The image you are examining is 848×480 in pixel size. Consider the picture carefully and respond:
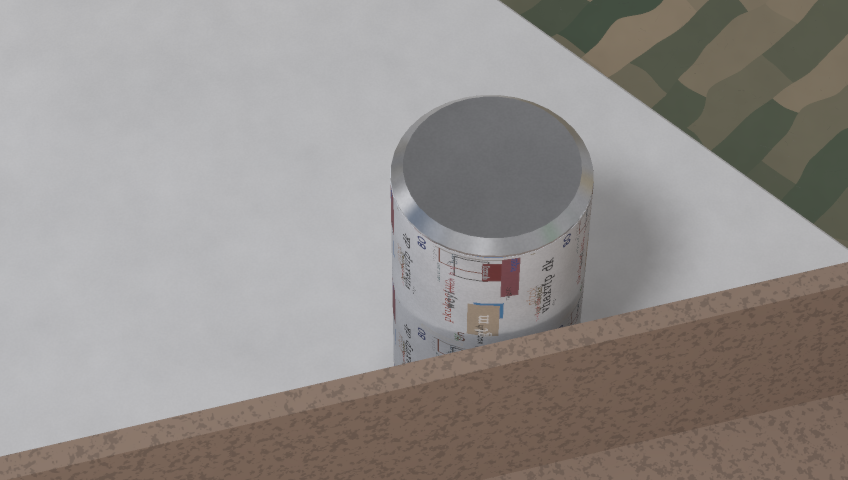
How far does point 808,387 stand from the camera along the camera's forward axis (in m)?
0.844

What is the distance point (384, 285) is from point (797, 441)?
0.163m

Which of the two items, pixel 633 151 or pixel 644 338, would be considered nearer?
pixel 644 338

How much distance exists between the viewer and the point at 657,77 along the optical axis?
1877 millimetres

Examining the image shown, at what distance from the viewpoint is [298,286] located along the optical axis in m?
0.886

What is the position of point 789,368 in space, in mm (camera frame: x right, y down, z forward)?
(128, 45, 829)

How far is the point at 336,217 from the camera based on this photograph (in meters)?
0.905

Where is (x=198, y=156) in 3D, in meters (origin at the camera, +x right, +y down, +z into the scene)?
(-0.088, -0.033, 0.922)

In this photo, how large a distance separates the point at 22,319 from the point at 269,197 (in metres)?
0.106

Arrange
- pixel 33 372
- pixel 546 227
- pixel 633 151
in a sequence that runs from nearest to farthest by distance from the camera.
1. pixel 546 227
2. pixel 33 372
3. pixel 633 151

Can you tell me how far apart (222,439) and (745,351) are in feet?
0.601

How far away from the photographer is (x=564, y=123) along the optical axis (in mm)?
778

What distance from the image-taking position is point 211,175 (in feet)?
3.007

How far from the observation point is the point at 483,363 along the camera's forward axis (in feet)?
2.548

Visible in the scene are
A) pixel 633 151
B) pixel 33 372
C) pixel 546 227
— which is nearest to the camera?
pixel 546 227

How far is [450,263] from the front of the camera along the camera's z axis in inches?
29.82

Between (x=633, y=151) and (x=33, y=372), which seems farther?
(x=633, y=151)

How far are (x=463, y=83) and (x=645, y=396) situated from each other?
18.2 cm

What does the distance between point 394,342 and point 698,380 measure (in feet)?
0.355

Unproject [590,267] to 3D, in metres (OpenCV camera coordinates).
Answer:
(0.063, 0.010, 0.891)

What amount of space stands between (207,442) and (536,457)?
0.421 ft

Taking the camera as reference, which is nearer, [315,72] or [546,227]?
[546,227]

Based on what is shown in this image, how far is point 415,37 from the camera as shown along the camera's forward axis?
0.958 m
